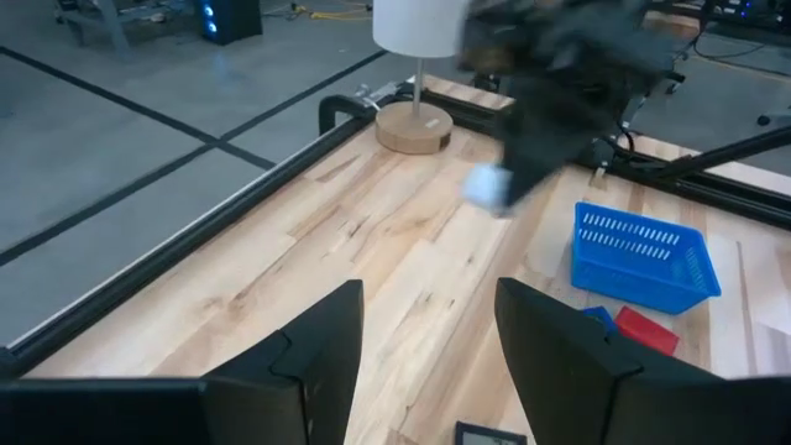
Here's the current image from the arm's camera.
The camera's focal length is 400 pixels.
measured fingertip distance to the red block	426 mm.
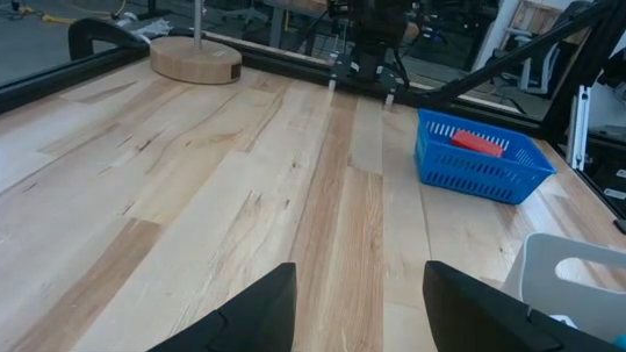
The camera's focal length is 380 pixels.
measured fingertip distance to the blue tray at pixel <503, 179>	389 mm.
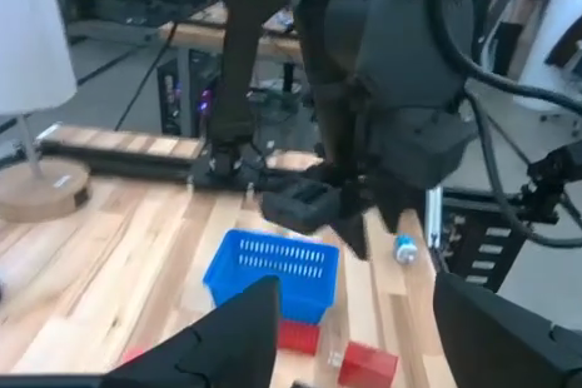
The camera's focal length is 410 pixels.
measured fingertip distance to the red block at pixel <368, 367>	343 mm.
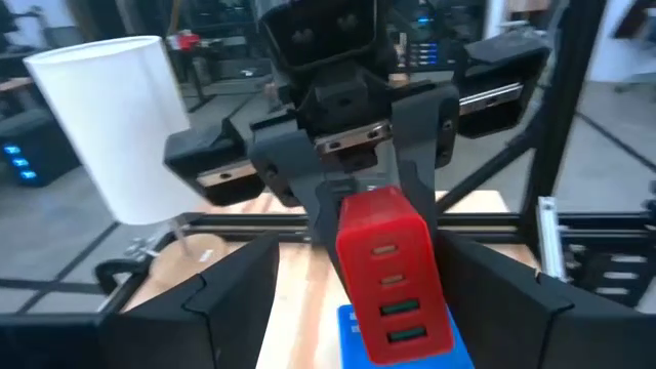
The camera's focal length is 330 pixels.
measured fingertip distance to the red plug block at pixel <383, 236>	11 mm.
